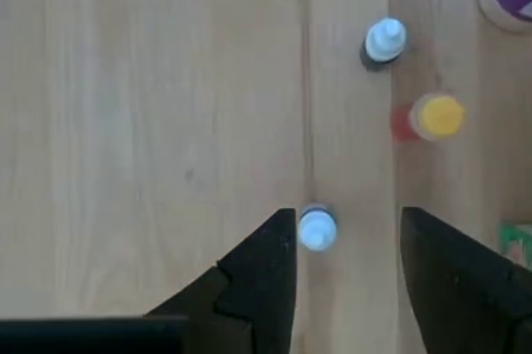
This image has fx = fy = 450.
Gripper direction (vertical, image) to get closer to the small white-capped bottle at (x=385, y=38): up.
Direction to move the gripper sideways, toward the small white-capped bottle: right.
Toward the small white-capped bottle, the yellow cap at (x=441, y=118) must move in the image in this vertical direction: up.
